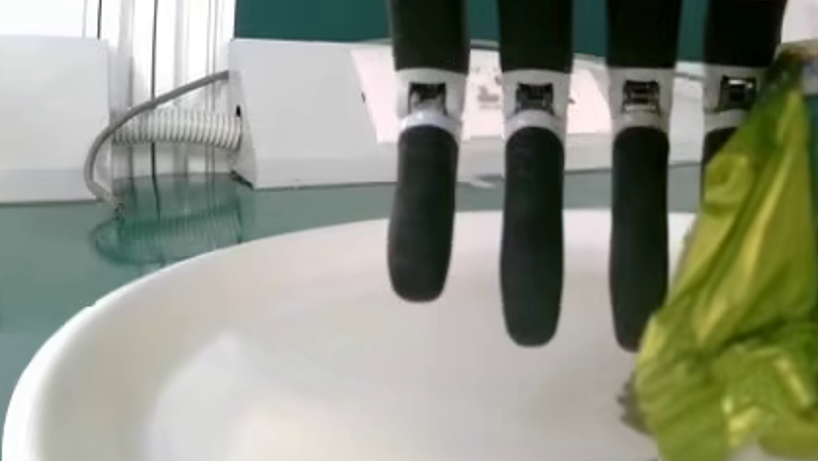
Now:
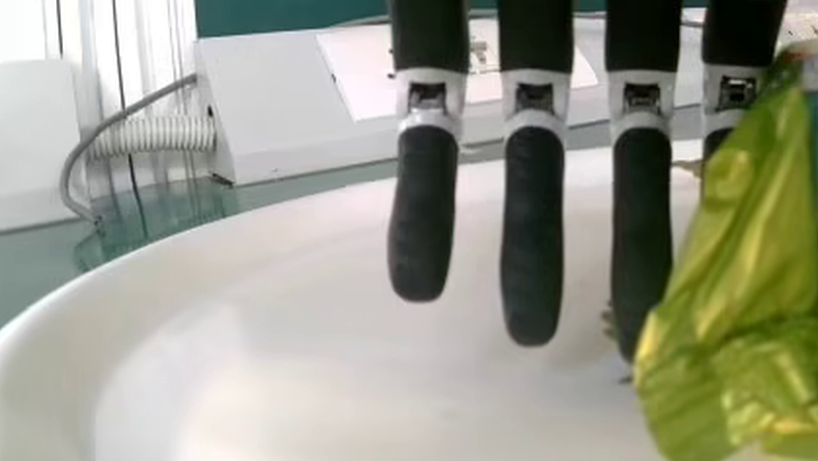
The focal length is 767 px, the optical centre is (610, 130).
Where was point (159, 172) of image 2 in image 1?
[179, 162]
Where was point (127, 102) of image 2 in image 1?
[158, 91]
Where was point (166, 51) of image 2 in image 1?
[202, 48]
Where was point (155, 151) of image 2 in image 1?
[179, 142]
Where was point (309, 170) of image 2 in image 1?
[327, 183]
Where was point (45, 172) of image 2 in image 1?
[72, 153]
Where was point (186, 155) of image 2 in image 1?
[208, 149]
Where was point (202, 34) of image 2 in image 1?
[237, 35]
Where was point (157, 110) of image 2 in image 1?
[186, 102]
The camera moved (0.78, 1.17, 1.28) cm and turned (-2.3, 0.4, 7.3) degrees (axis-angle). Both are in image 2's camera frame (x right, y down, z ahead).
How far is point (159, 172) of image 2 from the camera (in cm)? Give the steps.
Match in image 1: (179, 162)
Lens distortion: too large to triangulate
Depth by eye ≈ 40.8 cm
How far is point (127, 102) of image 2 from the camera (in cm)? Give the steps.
Match in image 1: (158, 91)
Lens distortion: too large to triangulate
Depth by eye ≈ 42.2 cm
